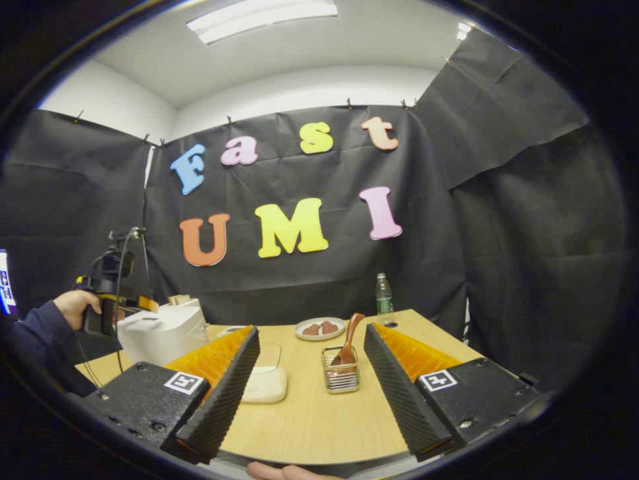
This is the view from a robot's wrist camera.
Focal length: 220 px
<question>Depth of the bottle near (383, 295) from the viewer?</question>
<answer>approx. 76.4 centimetres</answer>
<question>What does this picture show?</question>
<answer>It shows a gripper's view of a wooden table with several household items on it, in front of a black backdrop with colorful letters.</answer>
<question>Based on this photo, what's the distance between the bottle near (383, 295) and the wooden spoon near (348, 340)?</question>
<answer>approx. 35.9 centimetres</answer>
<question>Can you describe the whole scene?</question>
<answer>A light wooden table stands in a space enclosed by black sheets, with large colorful letters on the back one. On the table are a white appliance, a plate with brown items, a clear bottle and a wire basket holding a wooden utensil. Two black and orange gripper jaws reach in from the front, and a person's hand holds a dark device on the left.</answer>
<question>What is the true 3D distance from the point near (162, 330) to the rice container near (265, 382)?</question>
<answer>approx. 29.7 centimetres</answer>
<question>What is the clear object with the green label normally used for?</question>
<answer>It is normally used to hold a drink.</answer>
